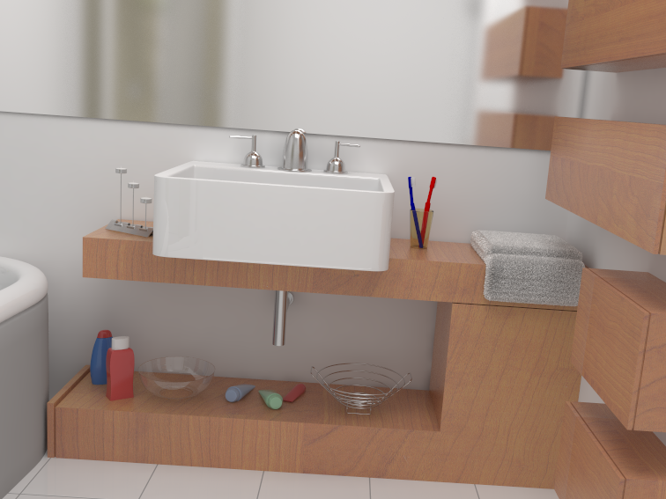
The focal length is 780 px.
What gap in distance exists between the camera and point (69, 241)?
2.70 meters

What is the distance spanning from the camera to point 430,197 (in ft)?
8.25

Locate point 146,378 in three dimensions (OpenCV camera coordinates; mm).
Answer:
(-586, 408, 2479)

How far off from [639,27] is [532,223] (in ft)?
3.54

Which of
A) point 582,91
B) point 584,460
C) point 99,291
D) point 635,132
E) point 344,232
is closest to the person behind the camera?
point 635,132

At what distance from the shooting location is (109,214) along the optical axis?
268 cm

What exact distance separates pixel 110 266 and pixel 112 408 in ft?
1.50

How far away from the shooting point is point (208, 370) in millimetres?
2651

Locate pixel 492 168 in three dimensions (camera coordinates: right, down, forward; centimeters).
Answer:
(54, -27, 262)

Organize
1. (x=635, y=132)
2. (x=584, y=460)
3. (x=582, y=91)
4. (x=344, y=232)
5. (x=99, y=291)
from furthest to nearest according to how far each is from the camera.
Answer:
(x=99, y=291) → (x=582, y=91) → (x=344, y=232) → (x=584, y=460) → (x=635, y=132)

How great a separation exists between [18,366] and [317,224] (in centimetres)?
95

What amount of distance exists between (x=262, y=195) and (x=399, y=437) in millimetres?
893

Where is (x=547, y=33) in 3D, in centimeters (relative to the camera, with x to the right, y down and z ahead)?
(70, -70, 252)

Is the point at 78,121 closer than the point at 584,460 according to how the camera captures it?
No

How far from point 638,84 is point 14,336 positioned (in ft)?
6.04

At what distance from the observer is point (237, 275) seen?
7.68 ft

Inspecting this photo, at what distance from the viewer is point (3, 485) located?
221cm

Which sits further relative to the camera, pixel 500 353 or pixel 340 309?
pixel 340 309

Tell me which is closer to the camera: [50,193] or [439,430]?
[439,430]

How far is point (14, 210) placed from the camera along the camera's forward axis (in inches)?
106

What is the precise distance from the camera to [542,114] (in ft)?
8.44

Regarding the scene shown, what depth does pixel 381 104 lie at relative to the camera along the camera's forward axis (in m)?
2.58

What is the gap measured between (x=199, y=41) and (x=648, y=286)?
5.24ft
